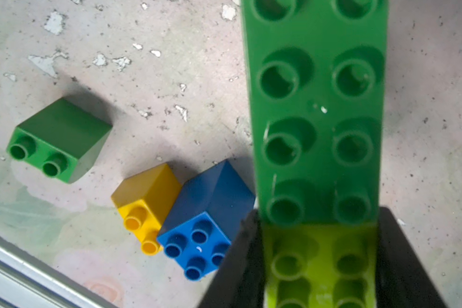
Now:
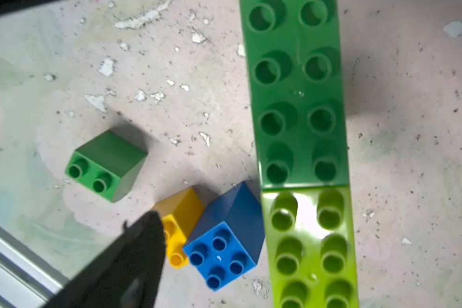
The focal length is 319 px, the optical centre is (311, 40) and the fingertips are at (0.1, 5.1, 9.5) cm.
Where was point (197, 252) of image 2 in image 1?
[174, 244]
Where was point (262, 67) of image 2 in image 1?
[271, 74]
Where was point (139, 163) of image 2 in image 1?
[102, 138]
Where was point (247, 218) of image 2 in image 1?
[230, 198]
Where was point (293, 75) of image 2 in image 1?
[315, 83]
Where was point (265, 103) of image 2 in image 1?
[271, 118]
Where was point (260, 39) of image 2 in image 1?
[269, 32]
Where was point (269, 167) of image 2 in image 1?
[276, 201]
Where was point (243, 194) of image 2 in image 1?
[227, 175]
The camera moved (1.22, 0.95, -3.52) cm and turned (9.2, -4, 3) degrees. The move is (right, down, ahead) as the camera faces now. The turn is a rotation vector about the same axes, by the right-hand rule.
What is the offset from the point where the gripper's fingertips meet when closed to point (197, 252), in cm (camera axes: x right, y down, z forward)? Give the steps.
Match in image 1: (174, 244)
Lens distortion: small
With the camera's turn undone = (174, 244) rotated by (-9.2, 4, -3) degrees = (197, 325)
Parallax in y = 325 - 252 = 73 px
Pixels from centre = 325 - 40 = 285 px
Depth = (focal length * move down - pixels from centre * move ahead) / parallax = (319 * 0.95 - 285 * (-3.52)) / 73 = (303.05 - (-1003.2)) / 73 = 1306.25 / 73 = 17.9 cm
Right of the camera ≈ -6.4 cm
Down from the camera ≈ 11.2 cm
Offset = (right, down, depth) - fingertips = (-6.4, 11.2, 17.9) - (0.1, 5.1, 9.5) = (-6.5, 6.1, 8.4) cm
Between the fingers? no
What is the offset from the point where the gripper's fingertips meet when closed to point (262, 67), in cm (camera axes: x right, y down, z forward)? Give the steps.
Match in image 1: (271, 74)
Lens distortion: small
With the camera's turn undone = (271, 74) rotated by (-9.2, 4, -3) degrees = (296, 128)
Parallax in y = 128 - 67 = 61 px
Pixels from centre = 128 - 40 = 88 px
Depth = (focal length * move down - pixels from centre * move ahead) / parallax = (319 * 0.95 - 88 * (-3.52)) / 61 = (303.05 - (-309.76)) / 61 = 612.81 / 61 = 10.0 cm
Right of the camera = (x - centre x) * depth / focal length = (262 - 311) * 10.0 / 319 = -1.5 cm
Down from the camera = (y - centre y) * depth / focal length = (67 - 40) * 10.0 / 319 = 0.8 cm
Offset = (right, down, depth) - fingertips = (-1.5, 0.8, 10.0) - (0.1, 5.1, 9.5) = (-1.6, -4.3, 0.5) cm
Between the fingers? no
